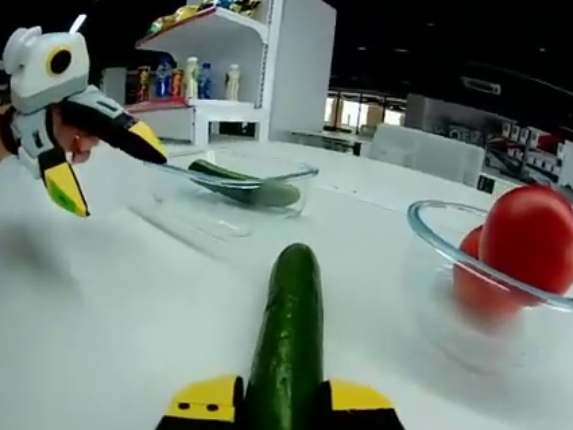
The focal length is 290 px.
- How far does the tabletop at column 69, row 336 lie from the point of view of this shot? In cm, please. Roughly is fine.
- About 12 cm.
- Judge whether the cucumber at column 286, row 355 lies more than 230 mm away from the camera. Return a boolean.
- False
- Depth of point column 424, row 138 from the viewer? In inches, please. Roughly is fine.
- About 38 in.
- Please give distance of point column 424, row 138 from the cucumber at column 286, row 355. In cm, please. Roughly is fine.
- About 108 cm.
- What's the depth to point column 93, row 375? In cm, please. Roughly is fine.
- About 10 cm.
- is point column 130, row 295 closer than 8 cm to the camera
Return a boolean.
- False
